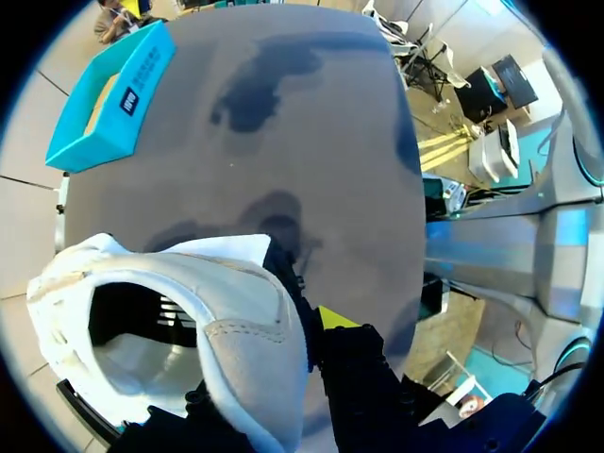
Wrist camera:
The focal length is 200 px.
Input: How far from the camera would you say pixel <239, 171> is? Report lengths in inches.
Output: About 13.0 inches from the camera.
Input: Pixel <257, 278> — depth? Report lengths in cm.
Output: Depth: 7.9 centimeters.
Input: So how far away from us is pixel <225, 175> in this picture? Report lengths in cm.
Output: It's roughly 32.7 centimeters from the lens.
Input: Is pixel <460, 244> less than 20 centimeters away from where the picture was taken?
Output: No.
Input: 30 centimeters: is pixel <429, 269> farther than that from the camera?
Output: Yes.
